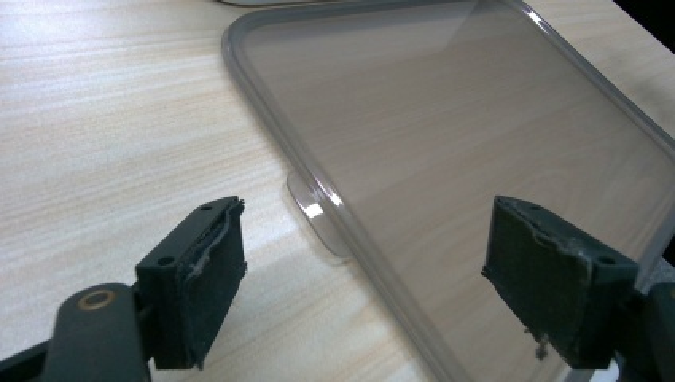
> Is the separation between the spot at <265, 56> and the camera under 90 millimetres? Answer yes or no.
No
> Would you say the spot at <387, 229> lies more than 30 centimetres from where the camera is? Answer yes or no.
No
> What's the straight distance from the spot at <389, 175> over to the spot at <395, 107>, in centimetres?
5.1 centimetres
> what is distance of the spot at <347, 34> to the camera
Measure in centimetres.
22.6 centimetres
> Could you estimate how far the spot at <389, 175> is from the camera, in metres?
0.177 metres
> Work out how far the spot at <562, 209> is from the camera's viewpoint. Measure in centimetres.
21.3 centimetres
